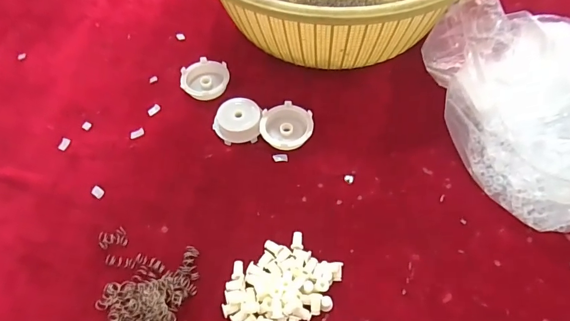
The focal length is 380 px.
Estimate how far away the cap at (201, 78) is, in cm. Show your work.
Edge pixels: (180, 79), (230, 78)
Real size ≈ 6.2 cm
Apparent size = √((230 - 180)² + (79 - 78)²) = 50 px
Depth = focal length · real size / apparent size = 380 · 6.2 / 50 = 47.1 cm
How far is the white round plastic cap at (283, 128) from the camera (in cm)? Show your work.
Edge pixels: (259, 125), (314, 125)
Real size ≈ 6.2 cm
Apparent size = 314 - 259 = 55 px
Depth = focal length · real size / apparent size = 380 · 6.2 / 55 = 42.8 cm
